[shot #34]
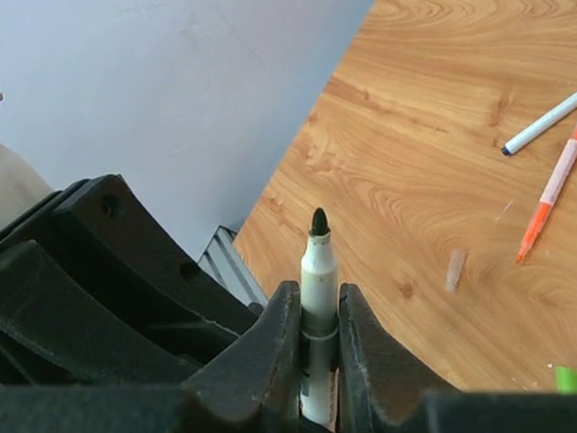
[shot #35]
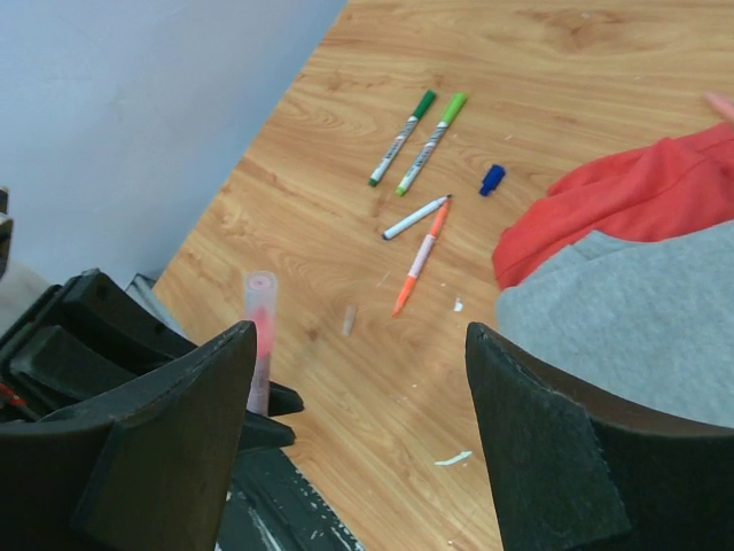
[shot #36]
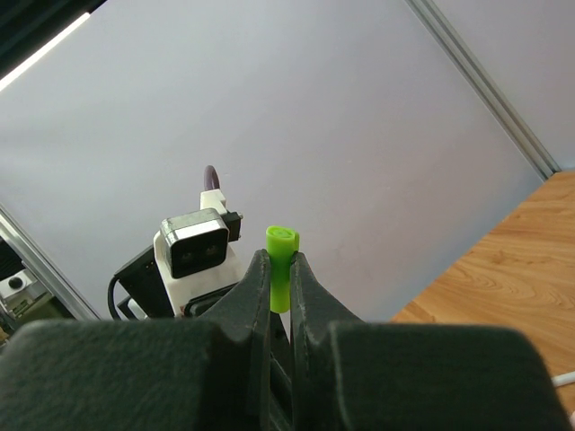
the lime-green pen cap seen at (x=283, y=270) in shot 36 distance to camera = 5 inches
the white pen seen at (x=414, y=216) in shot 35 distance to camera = 19 inches
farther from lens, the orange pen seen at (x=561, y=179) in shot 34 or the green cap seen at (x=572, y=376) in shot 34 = the orange pen
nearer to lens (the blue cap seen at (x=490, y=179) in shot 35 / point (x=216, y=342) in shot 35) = point (x=216, y=342) in shot 35
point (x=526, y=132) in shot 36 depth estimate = 32 inches
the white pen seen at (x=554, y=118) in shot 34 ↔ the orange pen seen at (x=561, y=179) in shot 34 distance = 2 inches
